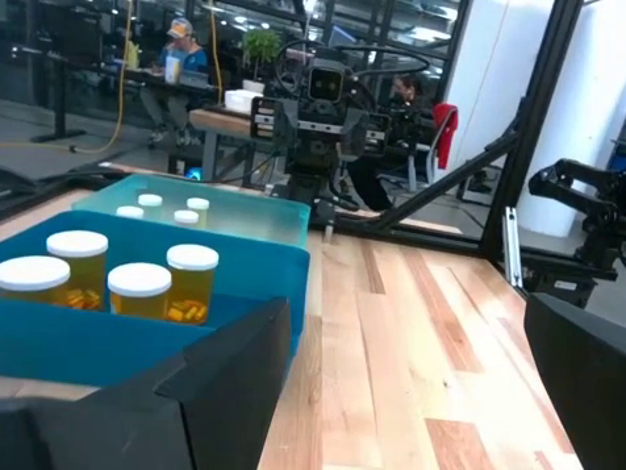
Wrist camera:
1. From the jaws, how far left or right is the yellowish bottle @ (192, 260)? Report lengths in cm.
left by 17.2
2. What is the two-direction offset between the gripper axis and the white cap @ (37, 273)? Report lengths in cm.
left by 25.7, down by 7.5
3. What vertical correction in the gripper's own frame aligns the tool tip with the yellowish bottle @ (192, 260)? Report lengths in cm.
down by 9.6
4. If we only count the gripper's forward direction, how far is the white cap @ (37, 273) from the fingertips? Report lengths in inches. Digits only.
7.4
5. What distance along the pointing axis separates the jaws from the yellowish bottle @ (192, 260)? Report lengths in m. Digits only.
0.265
